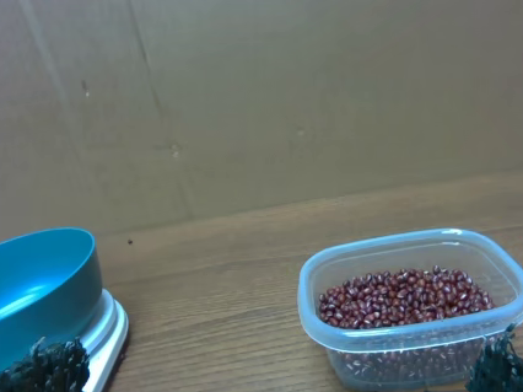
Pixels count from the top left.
**Determine the axial distance between the fingertips and the bowl at x=410, y=356. Use millimetres.**
130 mm.

**How far should you strafe to line up with the white scale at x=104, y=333? Use millimetres.**
166 mm to the left.

**The gripper must shift which way to line up with the bowl at x=410, y=356, left or right?**
Right.

**The white scale: how far in front of the fingers, along the direction the hand points? Use millimetres.**
216 mm.

